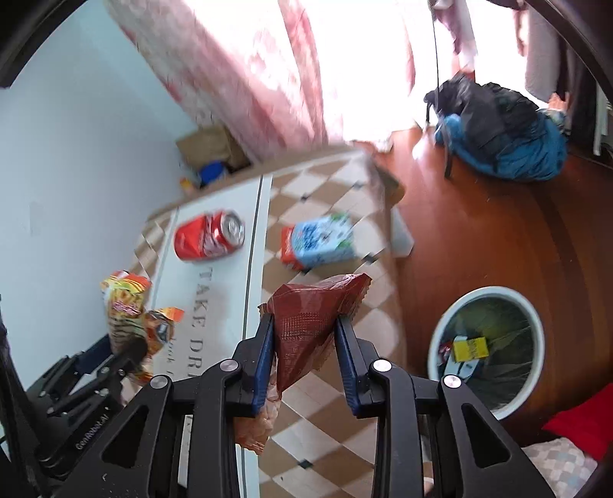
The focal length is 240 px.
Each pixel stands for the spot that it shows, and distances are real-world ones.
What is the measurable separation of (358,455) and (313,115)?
1007mm

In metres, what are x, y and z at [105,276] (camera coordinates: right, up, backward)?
(-0.730, -0.061, -0.636)

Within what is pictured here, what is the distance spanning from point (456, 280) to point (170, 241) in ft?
2.569

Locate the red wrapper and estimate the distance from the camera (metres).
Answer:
[310,326], 0.111 metres

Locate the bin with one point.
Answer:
(536, 318)

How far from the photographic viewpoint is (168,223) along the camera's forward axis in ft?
1.604

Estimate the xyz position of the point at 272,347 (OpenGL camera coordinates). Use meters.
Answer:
(-0.015, -0.041, -0.104)

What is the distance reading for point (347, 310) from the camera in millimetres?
123

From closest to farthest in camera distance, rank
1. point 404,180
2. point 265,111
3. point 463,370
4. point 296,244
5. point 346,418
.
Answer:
point 346,418
point 296,244
point 463,370
point 265,111
point 404,180

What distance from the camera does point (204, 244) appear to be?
0.331 meters

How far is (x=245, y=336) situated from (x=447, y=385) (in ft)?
0.888

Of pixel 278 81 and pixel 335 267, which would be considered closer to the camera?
pixel 335 267

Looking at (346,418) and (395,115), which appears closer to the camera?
(346,418)

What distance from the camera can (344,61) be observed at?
603 mm

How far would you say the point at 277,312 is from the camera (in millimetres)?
117

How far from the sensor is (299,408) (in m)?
0.229

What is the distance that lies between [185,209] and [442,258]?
0.745m

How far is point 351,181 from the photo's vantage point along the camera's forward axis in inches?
13.55

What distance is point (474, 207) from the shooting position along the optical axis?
0.687 metres
